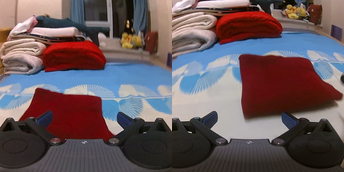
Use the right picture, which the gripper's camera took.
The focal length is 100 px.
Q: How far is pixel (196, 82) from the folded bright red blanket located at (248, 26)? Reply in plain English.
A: The real-world distance between pixel (196, 82) and the folded bright red blanket located at (248, 26) is approximately 0.618 m.
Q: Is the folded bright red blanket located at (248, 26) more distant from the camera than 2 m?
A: No.
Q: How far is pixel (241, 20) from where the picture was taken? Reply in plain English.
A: From the viewpoint of this photo, pixel (241, 20) is 0.657 m away.
